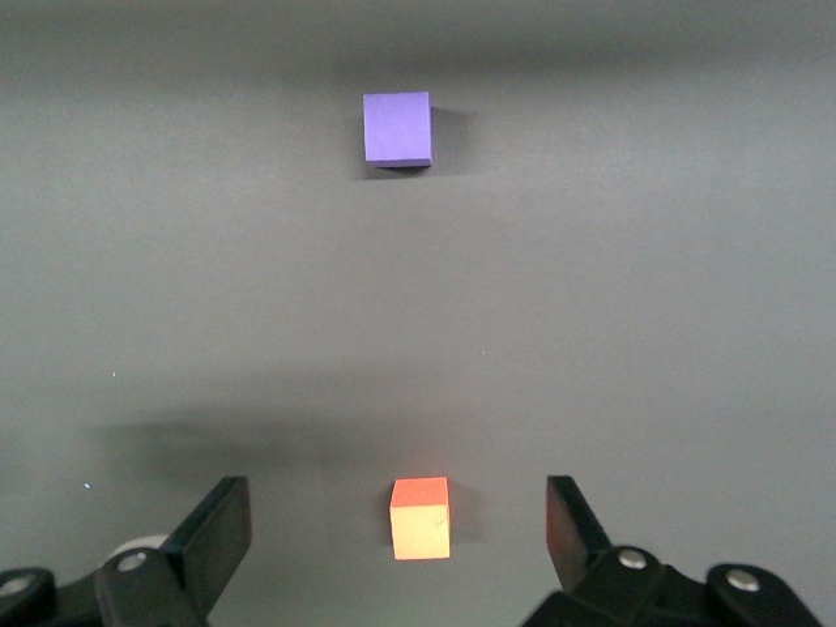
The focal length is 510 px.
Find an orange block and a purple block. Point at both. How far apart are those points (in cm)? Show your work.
Orange block: at (419, 508), depth ≈ 54.3 cm
Purple block: at (396, 118), depth ≈ 47.1 cm
Offset across the image ≈ 39.3 cm
Depth offset = 54.3 - 47.1 = 7.2 cm
Straight-line distance = sqrt(offset across the image^2 + depth offset^2) = sqrt(39.3^2 + 7.2^2) = 40.0 cm
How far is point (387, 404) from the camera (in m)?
0.578
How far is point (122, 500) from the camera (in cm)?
61.8
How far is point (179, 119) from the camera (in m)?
0.533
